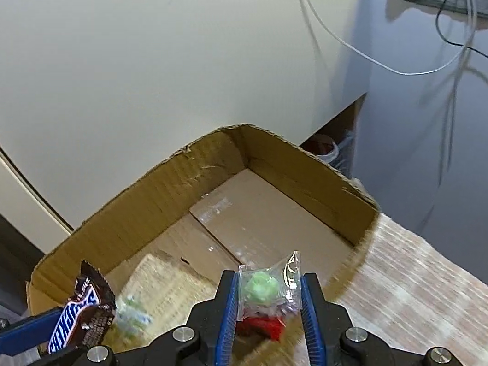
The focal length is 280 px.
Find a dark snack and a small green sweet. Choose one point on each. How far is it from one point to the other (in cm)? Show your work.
Dark snack: at (88, 313), depth ≈ 12.1 cm
Small green sweet: at (262, 288), depth ≈ 12.1 cm
Gap in the image plane ≈ 9.4 cm
Depth gap = 12.1 - 12.1 = 0.0 cm
Straight-line distance = sqrt(gap in the image plane^2 + depth gap^2) = sqrt(9.4^2 + 0.0^2) = 9.4 cm
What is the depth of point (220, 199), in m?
0.282
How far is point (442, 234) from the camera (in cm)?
68.2
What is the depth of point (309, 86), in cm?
44.8
